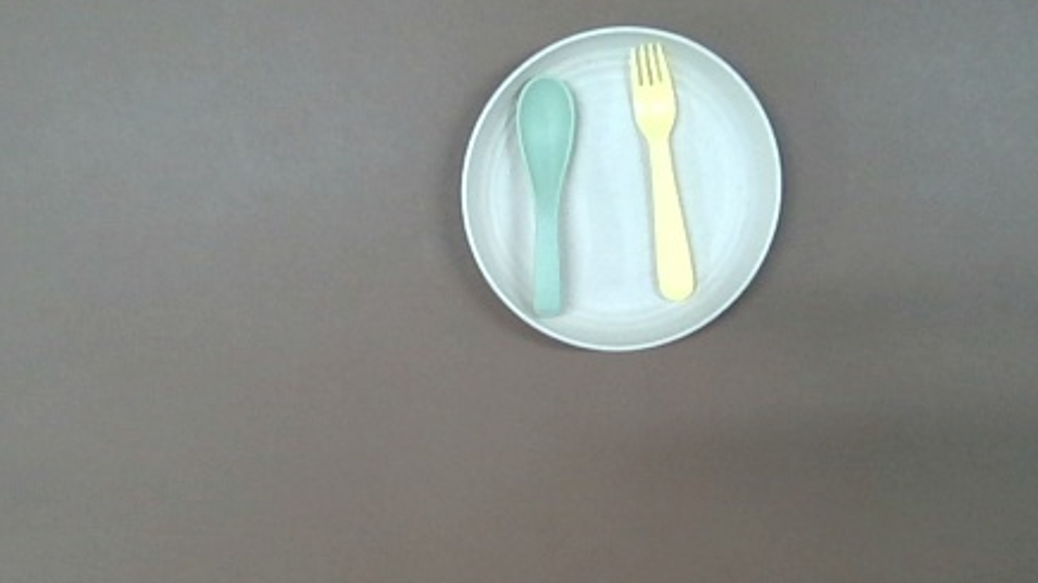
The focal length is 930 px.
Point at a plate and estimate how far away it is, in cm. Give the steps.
Position in the image: (724, 136)
Opposite edges: (621, 27), (621, 350)
Span in the image = 350 − 27 = 323 px
Physical span ≈ 20.3 cm
Depth = focal length × physical span ÷ span in the image = 930 × 20.3 ÷ 323 = 58.4 cm
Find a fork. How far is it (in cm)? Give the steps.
Position in the image: (655, 105)
Opposite edges: (646, 44), (681, 298)
Span in the image = √((681 − 646)² + (298 − 44)²) = 256 px
Physical span ≈ 16.2 cm
Depth = focal length × physical span ÷ span in the image = 930 × 16.2 ÷ 256 = 58.9 cm
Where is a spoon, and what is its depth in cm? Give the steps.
Position in the image: (543, 110)
Opposite edges: (546, 77), (546, 315)
Span in the image = 315 − 77 = 238 px
Physical span ≈ 15.0 cm
Depth = focal length × physical span ÷ span in the image = 930 × 15.0 ÷ 238 = 58.6 cm
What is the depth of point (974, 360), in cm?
60.7
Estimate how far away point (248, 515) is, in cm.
65.3
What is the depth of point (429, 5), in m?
0.581
